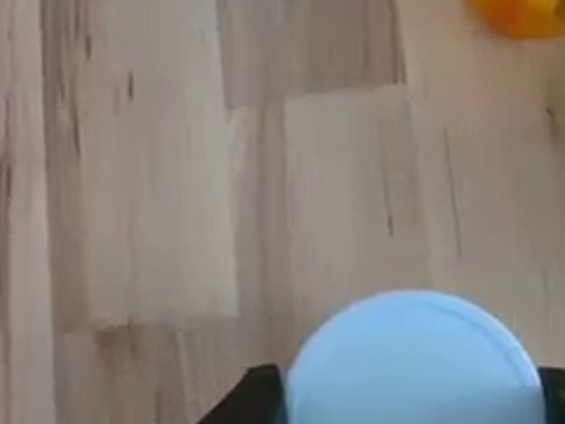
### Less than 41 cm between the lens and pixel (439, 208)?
yep

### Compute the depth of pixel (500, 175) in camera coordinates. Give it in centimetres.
17.4 cm

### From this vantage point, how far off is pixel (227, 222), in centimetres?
18.0 cm

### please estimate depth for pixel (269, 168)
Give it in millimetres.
182 mm

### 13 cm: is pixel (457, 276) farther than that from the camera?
yep

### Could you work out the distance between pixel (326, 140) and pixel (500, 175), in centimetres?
4.1 cm

